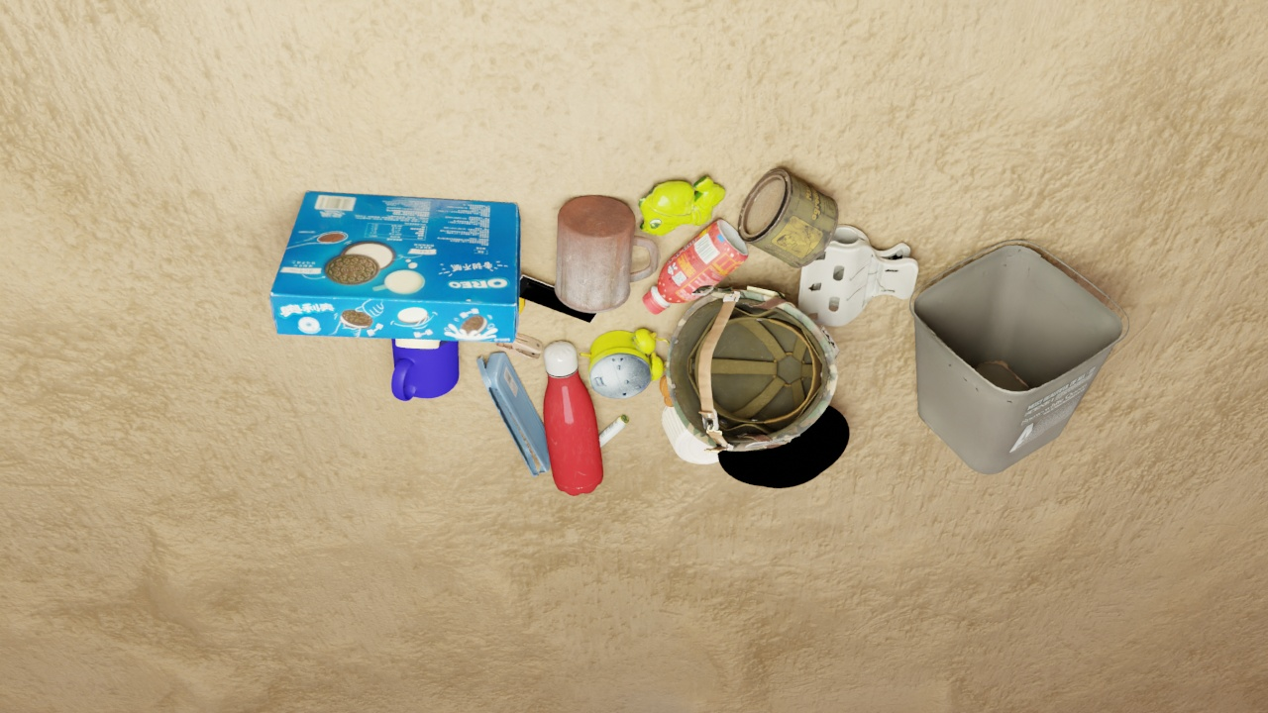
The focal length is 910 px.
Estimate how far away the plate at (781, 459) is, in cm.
125.0
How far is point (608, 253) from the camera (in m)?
0.99
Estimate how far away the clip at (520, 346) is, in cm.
117.2
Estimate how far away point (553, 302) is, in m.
1.11
